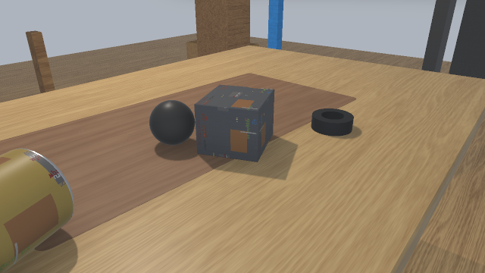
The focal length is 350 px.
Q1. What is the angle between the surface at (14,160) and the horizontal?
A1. Approximately 10 deg

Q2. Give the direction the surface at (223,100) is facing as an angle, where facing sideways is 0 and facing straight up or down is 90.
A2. Approximately 90 deg

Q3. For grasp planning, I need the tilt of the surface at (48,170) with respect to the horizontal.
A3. Approximately 45 deg

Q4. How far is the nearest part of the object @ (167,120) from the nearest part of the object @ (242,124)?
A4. Approximately 13 mm

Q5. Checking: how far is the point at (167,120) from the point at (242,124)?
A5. Approximately 92 mm

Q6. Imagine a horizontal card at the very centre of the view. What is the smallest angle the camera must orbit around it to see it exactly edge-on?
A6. Approximately 25 deg

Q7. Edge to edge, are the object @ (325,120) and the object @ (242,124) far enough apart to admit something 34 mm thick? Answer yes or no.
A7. Yes

